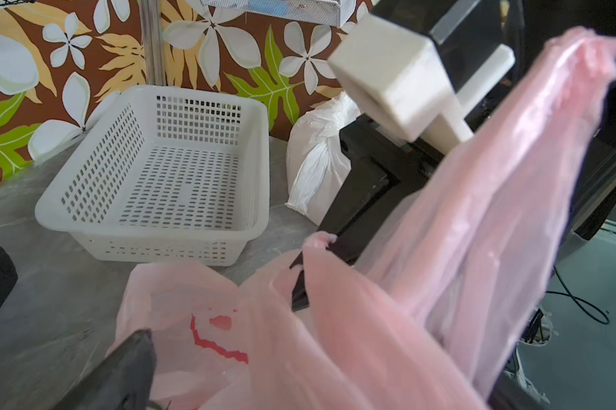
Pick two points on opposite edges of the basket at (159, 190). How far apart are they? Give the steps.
Real size ≈ 26.9 cm
Edge pixels: (61, 169), (268, 180)
Size in pixels = √((268 - 61)² + (180 - 169)²) = 207 px
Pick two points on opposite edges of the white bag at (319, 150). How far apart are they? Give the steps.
Real size ≈ 19.0 cm
Edge pixels: (308, 217), (329, 100)
Size in pixels = √((329 - 308)² + (217 - 100)²) = 119 px
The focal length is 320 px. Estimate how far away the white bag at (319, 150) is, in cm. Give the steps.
Distance = focal length · real size / size in pixels = 320 · 19.0 / 119 = 51.1 cm
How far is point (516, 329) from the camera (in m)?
0.069
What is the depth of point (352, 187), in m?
0.161
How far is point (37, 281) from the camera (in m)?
0.399
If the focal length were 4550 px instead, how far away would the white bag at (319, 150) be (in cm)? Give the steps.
Distance = focal length · real size / size in pixels = 4550 · 19.0 / 119 = 726.5 cm
